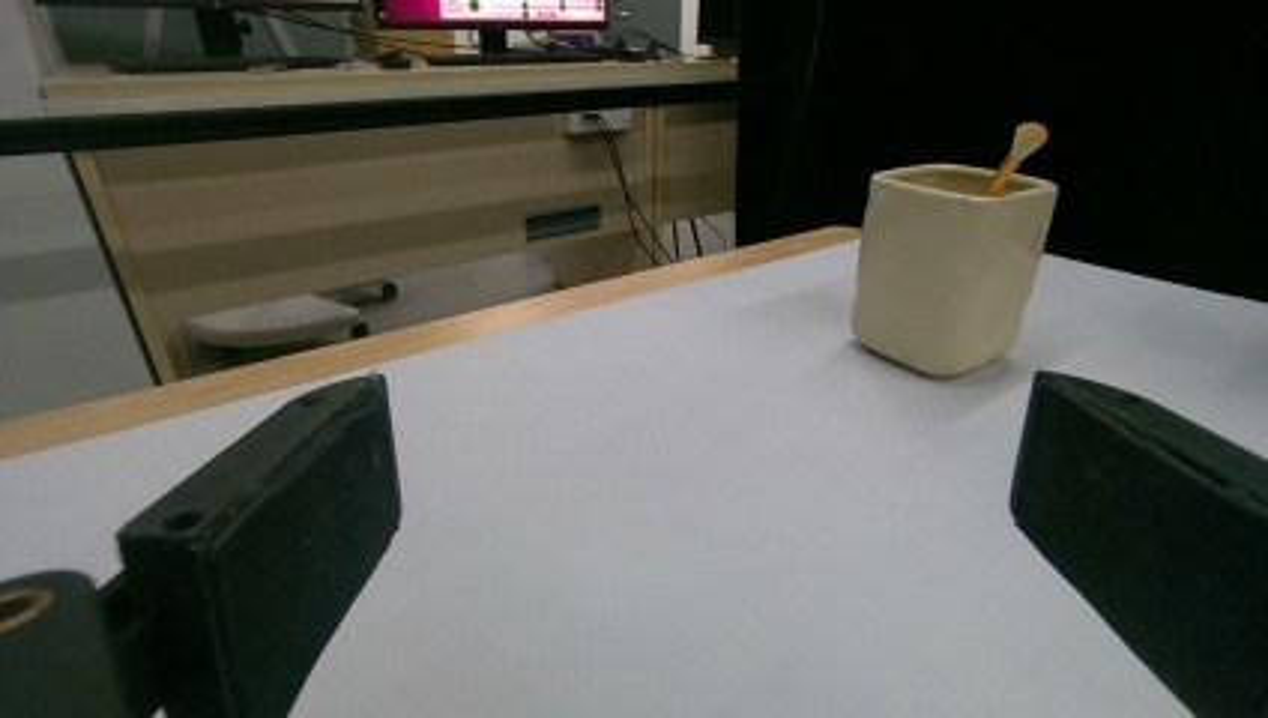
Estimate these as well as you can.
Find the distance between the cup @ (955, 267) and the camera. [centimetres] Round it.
34 centimetres
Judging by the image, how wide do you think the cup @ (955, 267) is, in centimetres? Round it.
10 centimetres
